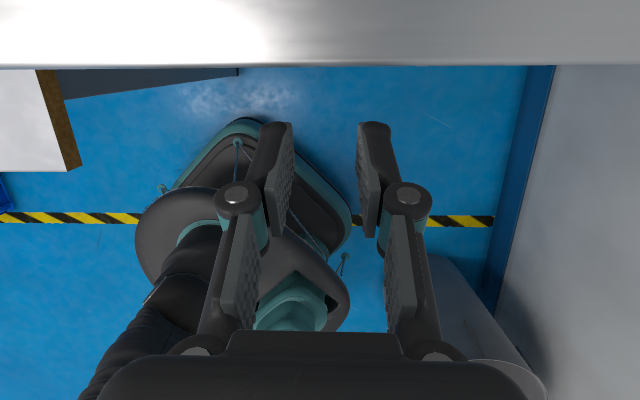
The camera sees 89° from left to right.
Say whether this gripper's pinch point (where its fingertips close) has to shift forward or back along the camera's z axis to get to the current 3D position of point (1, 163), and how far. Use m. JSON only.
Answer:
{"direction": "forward", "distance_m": 0.181}

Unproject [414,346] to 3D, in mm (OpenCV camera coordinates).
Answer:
(20, 30, 68)

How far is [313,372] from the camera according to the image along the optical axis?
0.053 m

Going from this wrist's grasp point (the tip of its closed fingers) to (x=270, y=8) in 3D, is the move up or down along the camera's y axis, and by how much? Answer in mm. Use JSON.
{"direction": "up", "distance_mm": 50}

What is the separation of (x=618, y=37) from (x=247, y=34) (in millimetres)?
125

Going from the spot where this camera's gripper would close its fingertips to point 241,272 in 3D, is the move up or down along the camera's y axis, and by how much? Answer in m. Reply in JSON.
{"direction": "down", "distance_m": 0.033}

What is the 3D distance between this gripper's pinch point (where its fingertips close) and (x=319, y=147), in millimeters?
950

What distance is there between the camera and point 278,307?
739 mm

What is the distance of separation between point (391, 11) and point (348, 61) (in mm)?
21

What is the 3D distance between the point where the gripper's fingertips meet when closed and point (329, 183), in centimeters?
92.9

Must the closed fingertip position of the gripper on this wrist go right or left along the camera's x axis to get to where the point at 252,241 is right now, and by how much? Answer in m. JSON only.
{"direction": "left", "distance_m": 0.022}

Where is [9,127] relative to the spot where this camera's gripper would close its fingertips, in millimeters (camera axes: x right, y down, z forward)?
(-287, -53, 167)

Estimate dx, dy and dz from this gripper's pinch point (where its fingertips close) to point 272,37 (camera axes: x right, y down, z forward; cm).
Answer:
(-1.8, -4.2, -2.1)

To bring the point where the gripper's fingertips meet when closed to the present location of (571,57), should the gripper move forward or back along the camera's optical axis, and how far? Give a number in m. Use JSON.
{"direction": "back", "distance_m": 0.022}

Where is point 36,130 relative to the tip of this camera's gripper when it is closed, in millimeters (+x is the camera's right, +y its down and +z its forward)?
(-262, -50, 167)

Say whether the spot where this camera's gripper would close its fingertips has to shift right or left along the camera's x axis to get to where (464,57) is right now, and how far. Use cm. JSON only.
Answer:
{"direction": "right", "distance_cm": 4.8}

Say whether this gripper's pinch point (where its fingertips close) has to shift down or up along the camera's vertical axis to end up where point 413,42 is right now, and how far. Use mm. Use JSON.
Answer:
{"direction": "up", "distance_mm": 40}

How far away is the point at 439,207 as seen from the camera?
1139mm

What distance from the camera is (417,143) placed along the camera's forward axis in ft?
3.464

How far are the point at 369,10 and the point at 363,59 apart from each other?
0.050 feet
